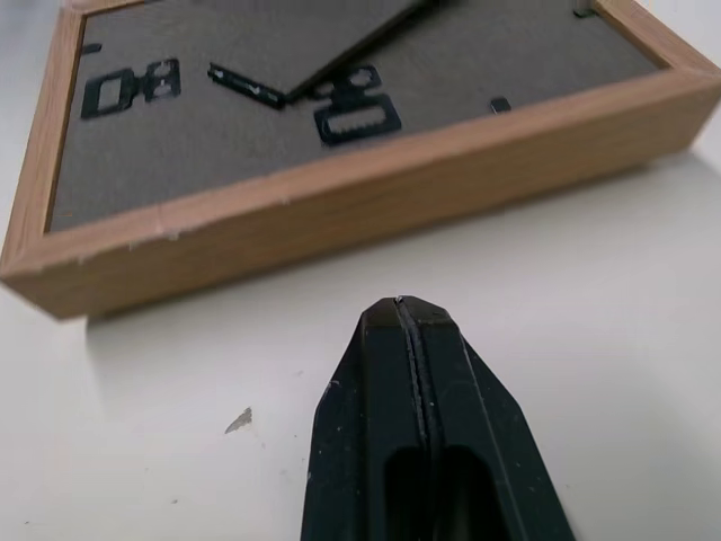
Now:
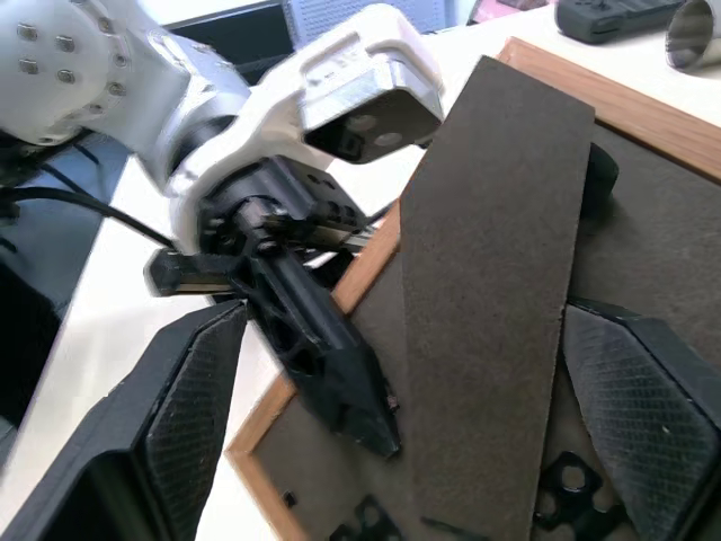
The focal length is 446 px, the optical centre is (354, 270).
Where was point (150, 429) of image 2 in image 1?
on the gripper
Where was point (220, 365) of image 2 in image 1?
on the gripper
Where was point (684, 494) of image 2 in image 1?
on the gripper
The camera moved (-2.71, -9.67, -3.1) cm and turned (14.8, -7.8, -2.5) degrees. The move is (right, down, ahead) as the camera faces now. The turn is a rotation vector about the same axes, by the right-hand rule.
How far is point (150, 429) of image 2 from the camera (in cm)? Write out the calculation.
Match in image 1: it moves with the camera, so can't triangulate
Estimated depth ≈ 6.0 cm
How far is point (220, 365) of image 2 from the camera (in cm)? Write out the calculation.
Match in image 1: it moves with the camera, so can't triangulate
Estimated depth ≈ 8.3 cm
